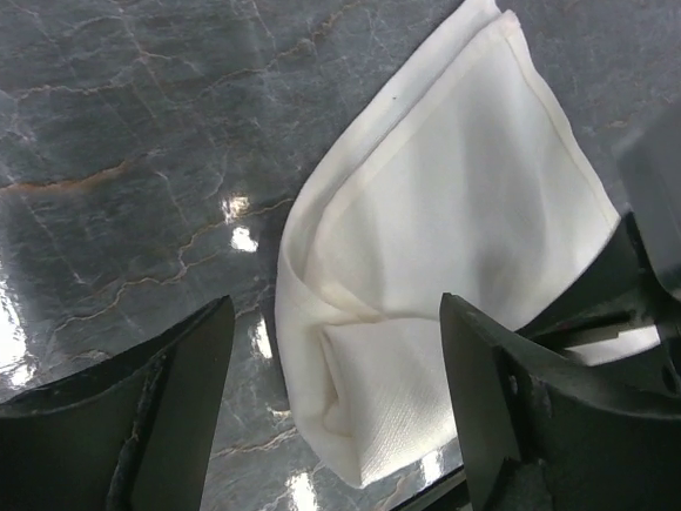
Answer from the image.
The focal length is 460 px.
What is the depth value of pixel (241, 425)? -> Maybe 7.3 inches.
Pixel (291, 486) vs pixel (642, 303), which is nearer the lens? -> Pixel (642, 303), by the look of it.
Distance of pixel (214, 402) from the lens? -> That's 4.9 inches.
